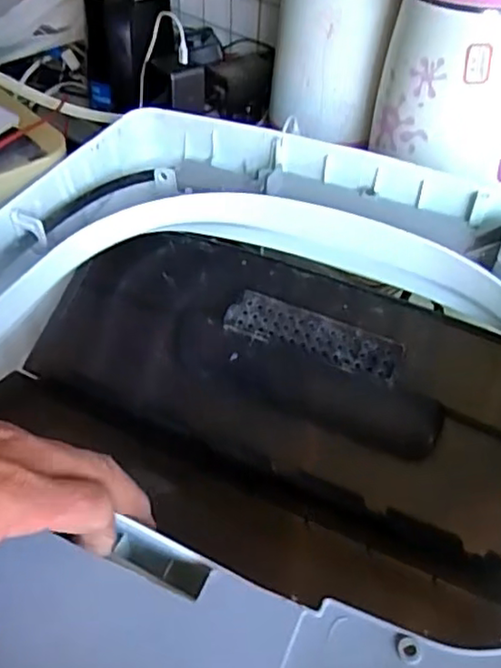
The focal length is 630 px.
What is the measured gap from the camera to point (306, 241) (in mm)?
585

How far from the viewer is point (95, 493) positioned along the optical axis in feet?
1.047

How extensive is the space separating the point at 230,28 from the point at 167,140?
566 millimetres

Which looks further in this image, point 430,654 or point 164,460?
point 164,460

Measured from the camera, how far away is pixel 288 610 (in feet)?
0.987

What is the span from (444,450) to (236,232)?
272 mm

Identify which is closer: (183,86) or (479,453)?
(479,453)

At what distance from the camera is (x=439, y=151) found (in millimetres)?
700

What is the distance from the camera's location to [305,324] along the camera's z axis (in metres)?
0.567

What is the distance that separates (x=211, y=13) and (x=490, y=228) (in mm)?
803

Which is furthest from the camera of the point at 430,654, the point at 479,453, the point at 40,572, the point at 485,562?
the point at 479,453

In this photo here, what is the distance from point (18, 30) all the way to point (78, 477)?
0.851m

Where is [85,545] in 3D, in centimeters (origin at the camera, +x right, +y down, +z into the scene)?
(-8.4, 10.8, 32.4)

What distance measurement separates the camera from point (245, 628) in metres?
0.299

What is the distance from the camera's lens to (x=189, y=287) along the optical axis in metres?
0.639

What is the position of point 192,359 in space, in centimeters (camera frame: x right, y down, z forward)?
(-5.4, 2.4, 58.6)

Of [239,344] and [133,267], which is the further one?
[133,267]

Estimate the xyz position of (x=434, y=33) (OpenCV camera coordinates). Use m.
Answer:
(0.186, -0.305, 0.633)

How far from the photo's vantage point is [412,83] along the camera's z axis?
0.675 meters

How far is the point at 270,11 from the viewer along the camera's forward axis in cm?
104.6

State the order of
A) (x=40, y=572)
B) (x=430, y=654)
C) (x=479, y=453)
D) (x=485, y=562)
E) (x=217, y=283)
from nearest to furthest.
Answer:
(x=430, y=654) < (x=40, y=572) < (x=485, y=562) < (x=479, y=453) < (x=217, y=283)

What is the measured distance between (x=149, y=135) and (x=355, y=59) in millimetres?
283

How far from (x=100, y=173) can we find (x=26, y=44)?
42.4cm
